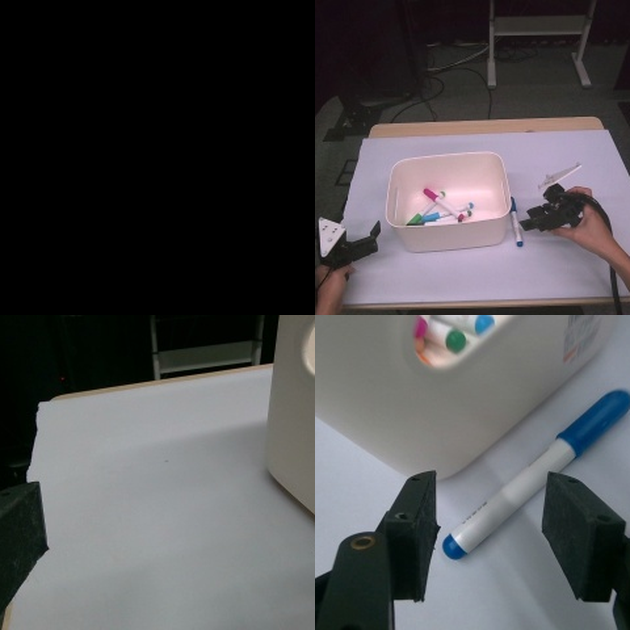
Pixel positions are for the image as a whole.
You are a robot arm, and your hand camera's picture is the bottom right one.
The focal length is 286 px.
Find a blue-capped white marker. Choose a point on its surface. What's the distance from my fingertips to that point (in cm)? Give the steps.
Where the fingertips would meet: at (485, 489), depth ≈ 11.2 cm
Blue-capped white marker: at (533, 483), depth ≈ 15.8 cm
Ahead = object depth - fingertip depth = 15.8 - 11.2 = 4.6 cm
Right of the fingertips ≈ 3.0 cm
Down from the fingertips ≈ 0.0 cm
Distance = √(ahead² + right² + down²) = √(4.6² + 3.0² + 0.0²) = 5.5 cm
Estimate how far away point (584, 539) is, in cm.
7.4
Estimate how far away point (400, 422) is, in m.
0.115
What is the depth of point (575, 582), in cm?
7.9
